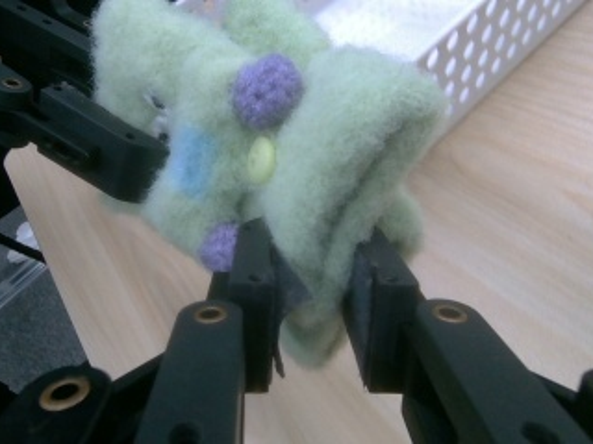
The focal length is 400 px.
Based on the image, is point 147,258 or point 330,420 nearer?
point 330,420

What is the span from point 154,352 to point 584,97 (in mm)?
294

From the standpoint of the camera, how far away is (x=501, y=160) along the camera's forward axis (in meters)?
0.238

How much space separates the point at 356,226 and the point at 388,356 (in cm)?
2.6

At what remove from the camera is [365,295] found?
78mm

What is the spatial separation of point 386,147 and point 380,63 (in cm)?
1.6

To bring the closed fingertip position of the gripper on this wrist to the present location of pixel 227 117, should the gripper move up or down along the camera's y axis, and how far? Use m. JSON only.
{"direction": "up", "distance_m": 0.036}

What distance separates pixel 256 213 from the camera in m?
0.116

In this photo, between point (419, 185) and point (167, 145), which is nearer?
point (167, 145)

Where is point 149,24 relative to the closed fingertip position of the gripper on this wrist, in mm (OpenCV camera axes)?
(-44, -65, 3)

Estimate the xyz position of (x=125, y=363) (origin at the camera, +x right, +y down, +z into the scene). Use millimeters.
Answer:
(-103, 86, 235)

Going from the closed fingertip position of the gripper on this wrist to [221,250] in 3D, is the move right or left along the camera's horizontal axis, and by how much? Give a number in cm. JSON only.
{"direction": "left", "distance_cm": 2.2}

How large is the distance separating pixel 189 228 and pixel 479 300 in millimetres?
148

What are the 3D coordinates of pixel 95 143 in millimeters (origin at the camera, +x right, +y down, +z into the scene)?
(-62, -24, 119)

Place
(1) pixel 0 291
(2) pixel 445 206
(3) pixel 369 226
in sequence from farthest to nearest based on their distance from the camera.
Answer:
1. (1) pixel 0 291
2. (2) pixel 445 206
3. (3) pixel 369 226

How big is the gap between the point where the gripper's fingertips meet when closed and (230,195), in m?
0.025

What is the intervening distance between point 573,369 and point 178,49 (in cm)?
19.5

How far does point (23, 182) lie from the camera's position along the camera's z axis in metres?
0.382

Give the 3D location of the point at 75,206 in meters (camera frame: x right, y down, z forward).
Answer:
(-0.192, -0.014, 0.335)

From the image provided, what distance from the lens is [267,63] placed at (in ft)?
0.322

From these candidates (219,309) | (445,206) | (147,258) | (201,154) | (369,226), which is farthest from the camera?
(147,258)

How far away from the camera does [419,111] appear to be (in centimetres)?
7.7

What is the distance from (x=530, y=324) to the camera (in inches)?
7.38

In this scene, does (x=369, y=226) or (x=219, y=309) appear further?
(x=369, y=226)

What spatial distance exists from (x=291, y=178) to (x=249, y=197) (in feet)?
0.100

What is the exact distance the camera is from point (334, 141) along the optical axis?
0.085m

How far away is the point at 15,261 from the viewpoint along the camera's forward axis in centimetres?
129.6
